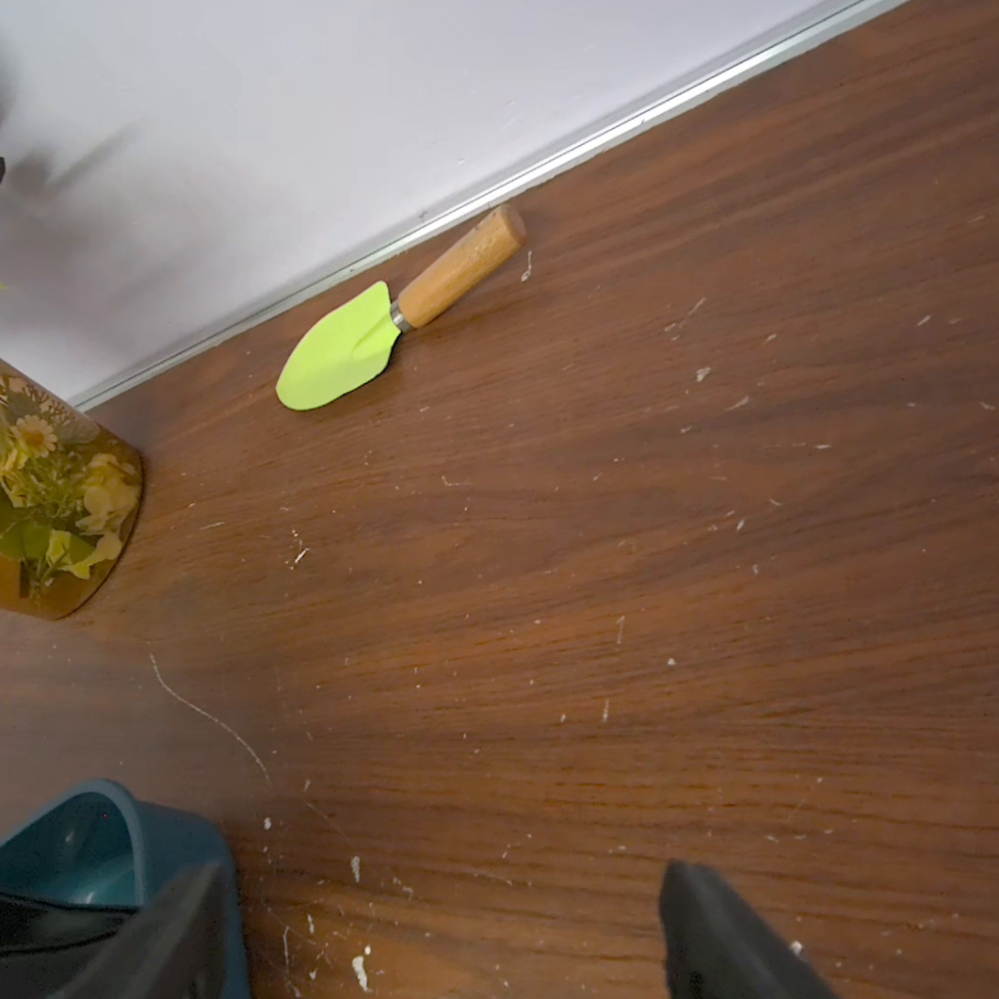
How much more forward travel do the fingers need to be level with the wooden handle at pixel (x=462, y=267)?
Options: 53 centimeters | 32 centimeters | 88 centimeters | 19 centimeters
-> 32 centimeters
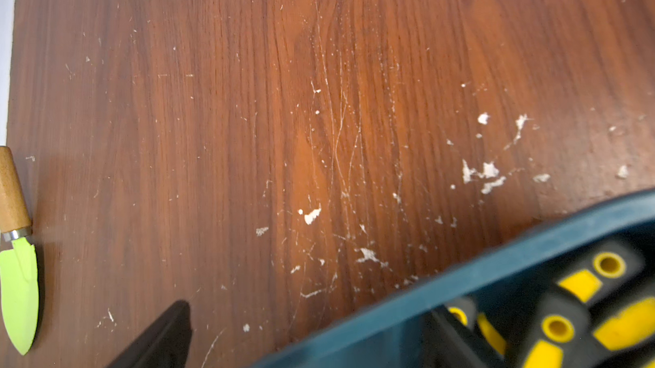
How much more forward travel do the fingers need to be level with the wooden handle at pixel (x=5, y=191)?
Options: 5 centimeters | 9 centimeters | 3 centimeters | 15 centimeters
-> 15 centimeters
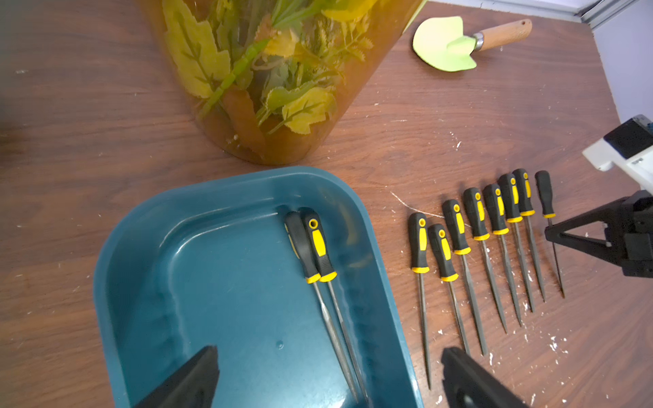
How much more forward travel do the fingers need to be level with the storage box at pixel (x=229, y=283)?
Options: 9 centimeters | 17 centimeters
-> 9 centimeters
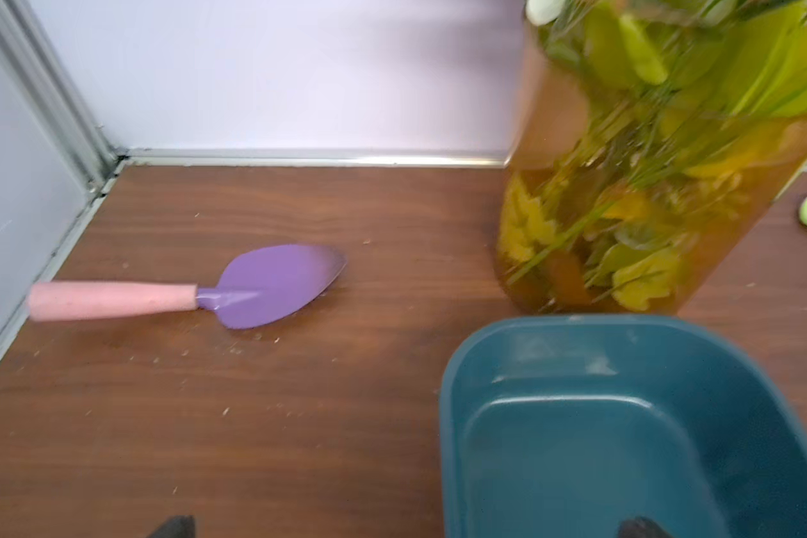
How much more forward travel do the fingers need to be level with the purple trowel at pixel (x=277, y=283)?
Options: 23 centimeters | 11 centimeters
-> 23 centimeters
